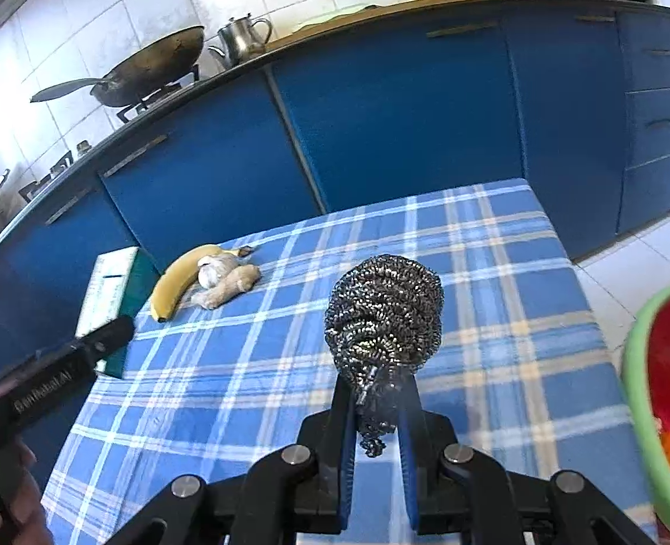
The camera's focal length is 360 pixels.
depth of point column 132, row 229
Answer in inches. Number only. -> 25.8
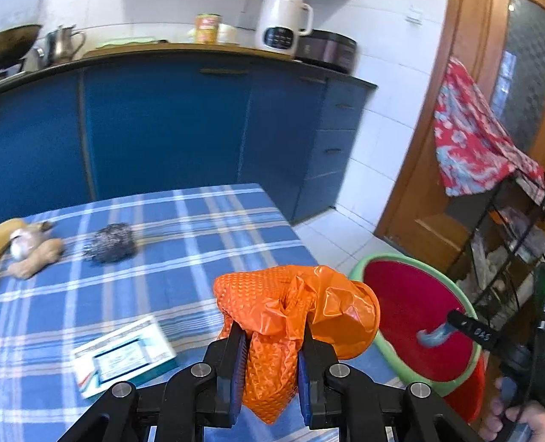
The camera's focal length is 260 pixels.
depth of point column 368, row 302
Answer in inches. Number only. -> 4.2
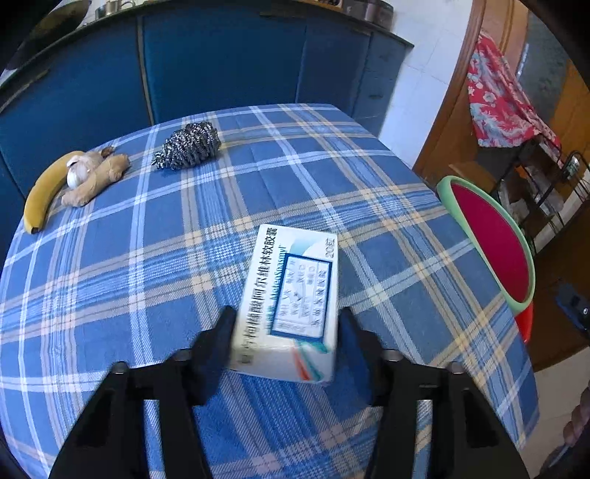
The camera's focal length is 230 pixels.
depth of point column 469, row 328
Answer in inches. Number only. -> 5.2
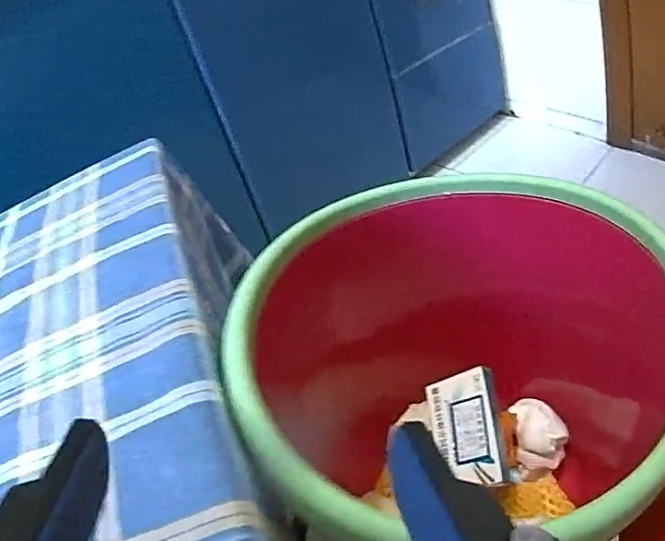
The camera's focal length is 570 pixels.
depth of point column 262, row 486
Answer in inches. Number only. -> 8.7
